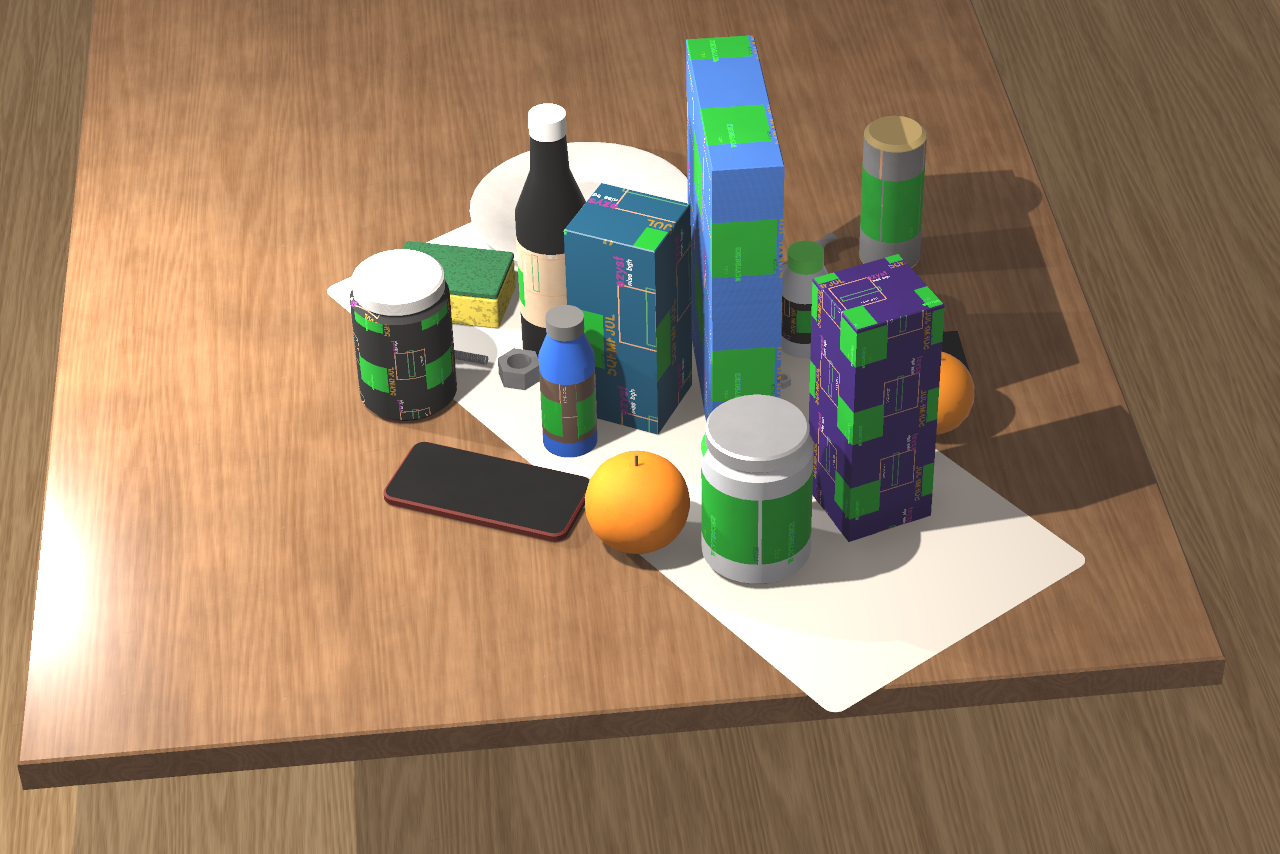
Q1. Find the depth of the box at 734,221. Give it in cm.
A1. 203 cm

Q2. From the camera, how far is the can at 892,189 in cm?
A2. 231 cm

Q3. Tell me the distance from the viewpoint to the jar at 403,335. Give it in cm.
A3. 216 cm

Q4. Kindly provide the distance between the box at 734,221 and point 770,164. Give it in cm.
A4. 5 cm

Q5. Camera distance of point 233,242 in cm?
A5. 243 cm

